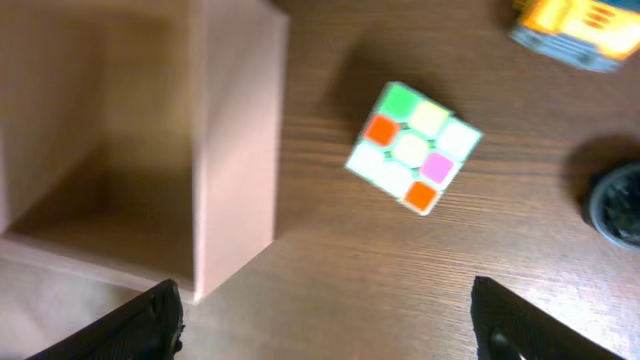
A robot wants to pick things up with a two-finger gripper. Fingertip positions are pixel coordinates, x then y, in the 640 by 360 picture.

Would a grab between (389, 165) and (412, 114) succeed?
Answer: No

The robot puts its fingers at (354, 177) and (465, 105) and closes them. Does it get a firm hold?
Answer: Yes

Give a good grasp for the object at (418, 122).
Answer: [[358, 115], [464, 178]]

